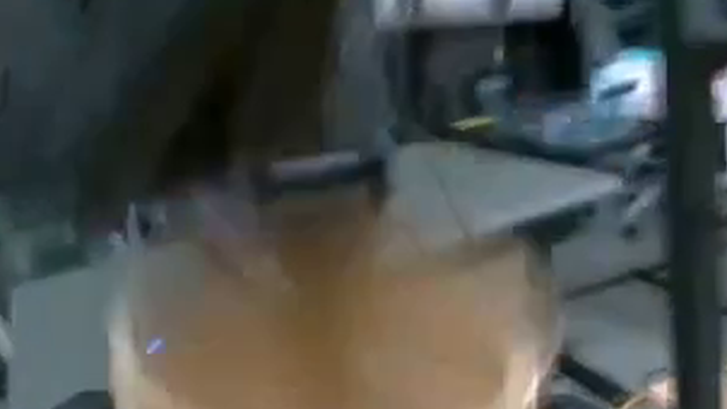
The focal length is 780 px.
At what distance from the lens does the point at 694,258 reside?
0.336m

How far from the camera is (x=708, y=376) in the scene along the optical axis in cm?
33.6

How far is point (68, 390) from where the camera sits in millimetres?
839

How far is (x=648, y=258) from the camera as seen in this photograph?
337.6 centimetres

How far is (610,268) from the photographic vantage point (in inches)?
131.23

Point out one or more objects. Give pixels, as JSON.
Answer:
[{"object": "tan jar", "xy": [331, 395]}]

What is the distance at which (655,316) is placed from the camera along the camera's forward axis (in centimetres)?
285.6

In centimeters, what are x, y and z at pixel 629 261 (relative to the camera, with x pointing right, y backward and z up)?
(108.3, -338.2, -24.4)

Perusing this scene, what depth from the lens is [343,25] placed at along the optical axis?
0.284 ft

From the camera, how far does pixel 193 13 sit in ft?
0.291
